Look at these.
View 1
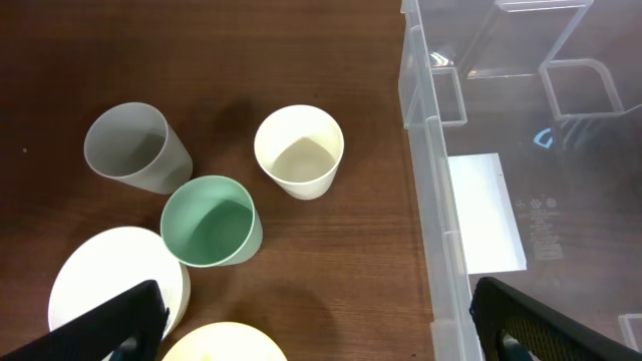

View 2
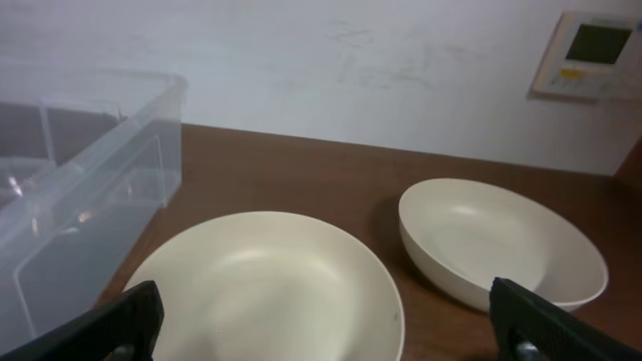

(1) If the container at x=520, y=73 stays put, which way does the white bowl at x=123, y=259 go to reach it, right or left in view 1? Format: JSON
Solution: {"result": "right"}
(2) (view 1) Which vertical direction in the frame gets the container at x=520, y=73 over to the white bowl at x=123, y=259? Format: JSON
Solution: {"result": "down"}
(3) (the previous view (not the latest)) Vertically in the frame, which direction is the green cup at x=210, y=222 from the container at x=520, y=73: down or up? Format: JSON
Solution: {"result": "down"}
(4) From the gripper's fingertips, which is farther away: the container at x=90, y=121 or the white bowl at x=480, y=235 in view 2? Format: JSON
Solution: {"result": "container"}
